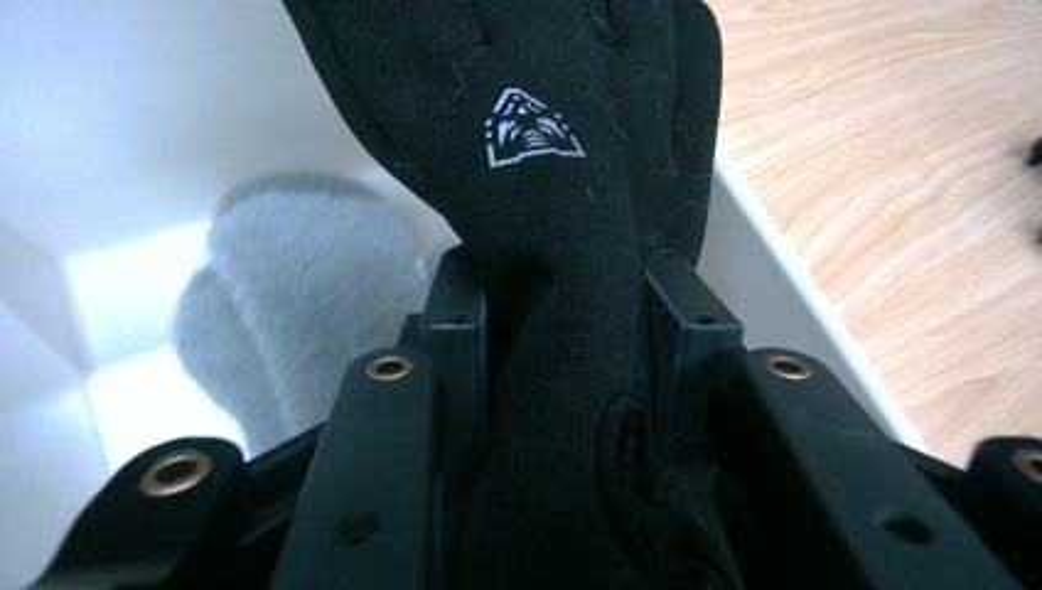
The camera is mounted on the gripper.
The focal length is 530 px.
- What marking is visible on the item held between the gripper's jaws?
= A white, roughly triangular emblem with a broken outline is printed on the black fabric.
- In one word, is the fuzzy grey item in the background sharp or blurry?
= Blurry
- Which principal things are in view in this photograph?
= The photograph shows a black glove held by a dark gripper, a grey fuzzy mitten-shaped item in a white box, and a light wood-grain surface.
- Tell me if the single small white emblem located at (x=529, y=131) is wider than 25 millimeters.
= Nope.
